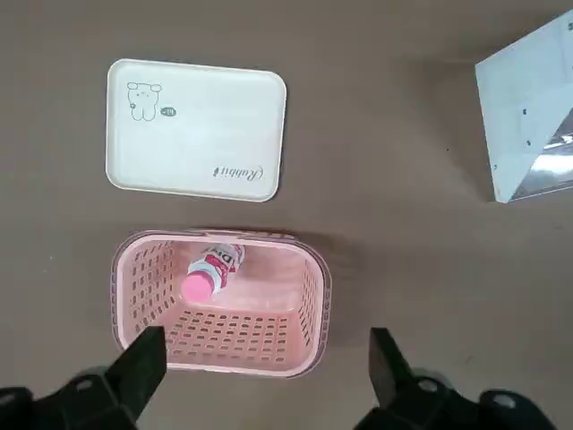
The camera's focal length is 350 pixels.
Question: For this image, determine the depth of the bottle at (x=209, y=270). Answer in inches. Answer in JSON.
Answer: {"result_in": 17.9}

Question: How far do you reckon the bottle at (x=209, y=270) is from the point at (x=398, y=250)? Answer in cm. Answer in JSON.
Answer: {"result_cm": 35.1}

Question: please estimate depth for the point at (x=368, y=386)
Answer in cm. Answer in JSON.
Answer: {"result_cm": 67.0}

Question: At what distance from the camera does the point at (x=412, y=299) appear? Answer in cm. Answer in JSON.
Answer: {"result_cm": 64.2}

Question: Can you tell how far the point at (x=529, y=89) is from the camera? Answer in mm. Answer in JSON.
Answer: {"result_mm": 466}

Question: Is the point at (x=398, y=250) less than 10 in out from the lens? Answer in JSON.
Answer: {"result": false}

